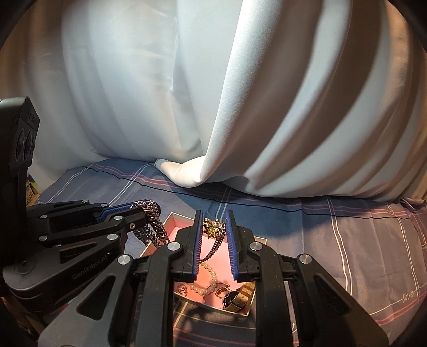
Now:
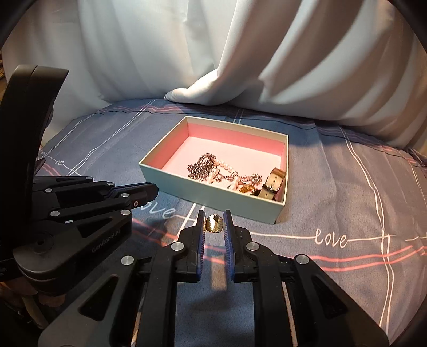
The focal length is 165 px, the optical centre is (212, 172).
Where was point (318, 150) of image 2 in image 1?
[298, 240]
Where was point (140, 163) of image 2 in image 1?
hidden
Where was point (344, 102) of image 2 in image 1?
[333, 183]
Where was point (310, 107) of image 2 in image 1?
[296, 193]
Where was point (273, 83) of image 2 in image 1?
[258, 180]
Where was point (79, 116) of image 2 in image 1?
[73, 167]
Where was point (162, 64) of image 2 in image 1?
[149, 135]
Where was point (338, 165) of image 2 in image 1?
[316, 254]
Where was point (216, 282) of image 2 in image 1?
out of view
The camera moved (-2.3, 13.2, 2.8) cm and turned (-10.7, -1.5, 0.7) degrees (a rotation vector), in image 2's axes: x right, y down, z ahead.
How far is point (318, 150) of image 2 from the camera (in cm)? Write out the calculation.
Same point in image 1: (298, 240)
Lens distortion: too large to triangulate
Depth by eye ≈ 28.0 cm
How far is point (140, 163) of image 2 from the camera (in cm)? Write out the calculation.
Same point in image 1: hidden, so can't triangulate
Depth by eye ≈ 21.8 cm
